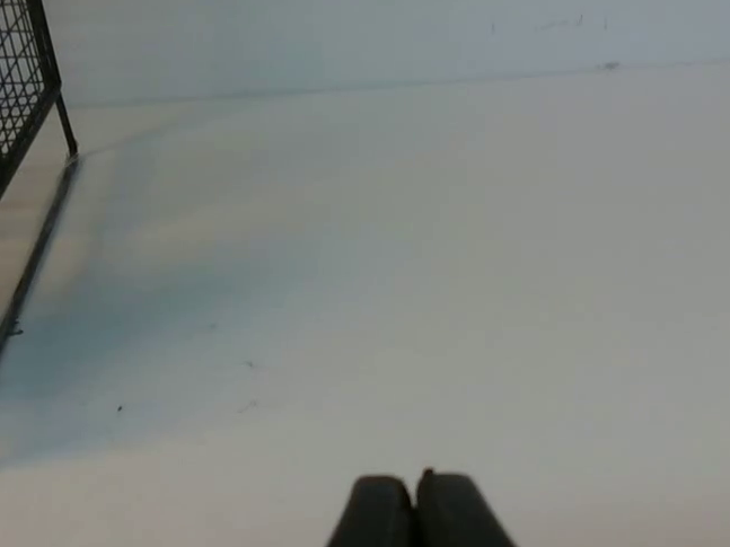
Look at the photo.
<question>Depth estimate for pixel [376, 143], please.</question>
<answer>55.1 cm from the camera.</answer>
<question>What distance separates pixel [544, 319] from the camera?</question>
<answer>The camera is 43.2 cm from pixel [544, 319].</answer>
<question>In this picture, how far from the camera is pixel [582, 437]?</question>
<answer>About 37.8 cm.</answer>
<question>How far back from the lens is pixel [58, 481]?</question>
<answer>Estimated at 38.1 cm.</answer>
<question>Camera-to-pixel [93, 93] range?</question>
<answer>Around 60.2 cm.</answer>
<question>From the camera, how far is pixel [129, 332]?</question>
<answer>Looks like 44.4 cm.</answer>
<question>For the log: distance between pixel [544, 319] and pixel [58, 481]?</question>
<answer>They're about 20.4 cm apart.</answer>
